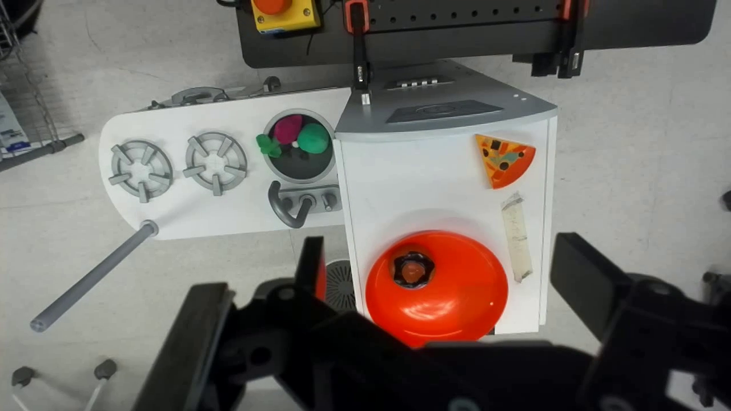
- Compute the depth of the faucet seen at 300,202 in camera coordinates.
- 928 mm
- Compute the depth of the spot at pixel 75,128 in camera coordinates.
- 1364 mm
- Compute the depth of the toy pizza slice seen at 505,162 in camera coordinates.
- 483 mm
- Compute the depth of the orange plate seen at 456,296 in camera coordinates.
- 568 mm
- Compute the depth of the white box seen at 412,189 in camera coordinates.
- 517 mm
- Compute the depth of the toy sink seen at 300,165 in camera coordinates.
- 933 mm
